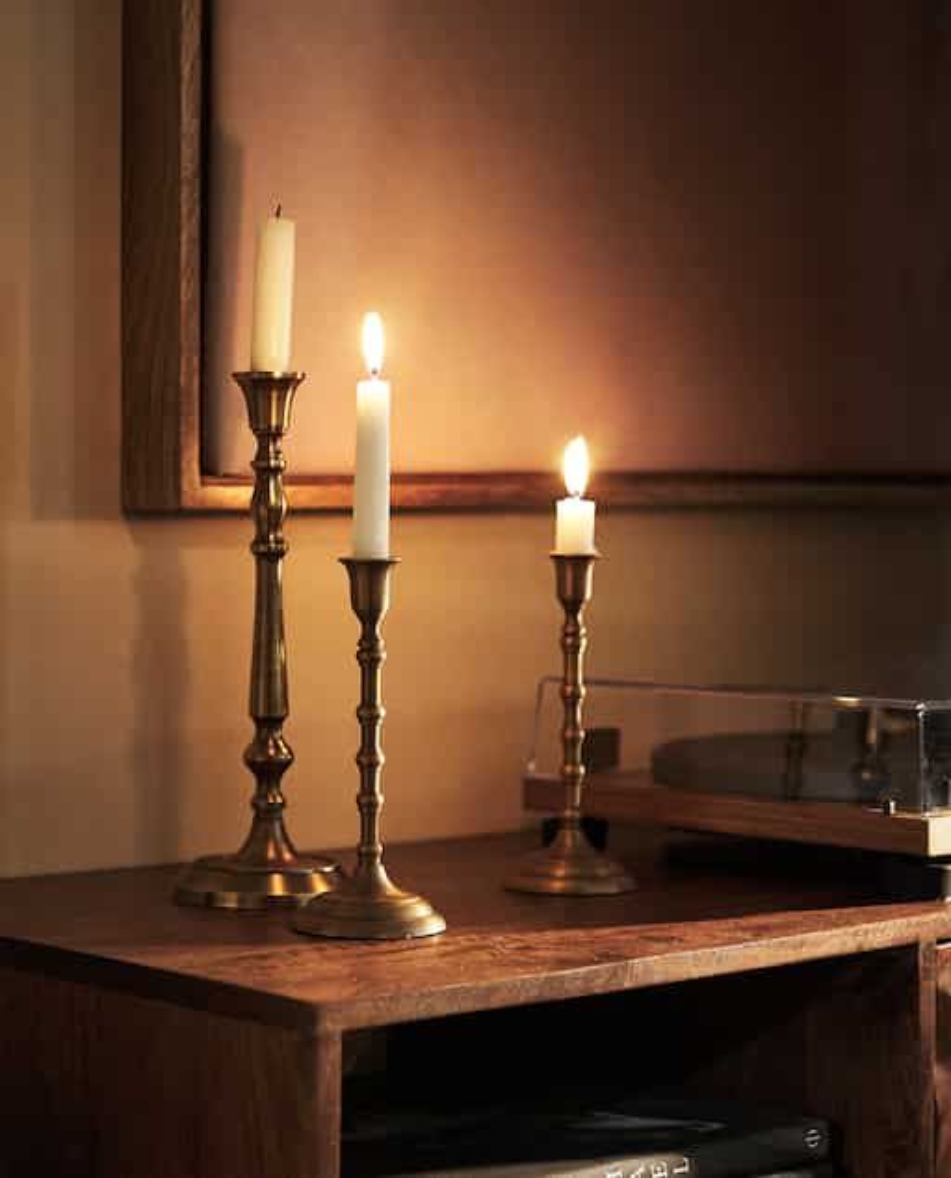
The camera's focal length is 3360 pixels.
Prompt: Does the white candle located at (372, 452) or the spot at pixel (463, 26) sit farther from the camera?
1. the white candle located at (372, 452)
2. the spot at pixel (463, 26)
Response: 2

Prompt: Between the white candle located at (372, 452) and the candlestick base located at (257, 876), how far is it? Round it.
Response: 1 ft

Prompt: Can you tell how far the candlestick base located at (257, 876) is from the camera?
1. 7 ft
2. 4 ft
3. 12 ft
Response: 1

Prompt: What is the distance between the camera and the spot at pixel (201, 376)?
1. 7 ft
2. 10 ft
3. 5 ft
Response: 1

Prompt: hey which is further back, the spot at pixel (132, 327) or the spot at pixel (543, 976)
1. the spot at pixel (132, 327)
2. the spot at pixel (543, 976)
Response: 1

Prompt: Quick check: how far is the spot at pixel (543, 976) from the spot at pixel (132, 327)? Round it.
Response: 2 ft

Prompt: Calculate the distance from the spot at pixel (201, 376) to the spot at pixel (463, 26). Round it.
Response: 1 ft

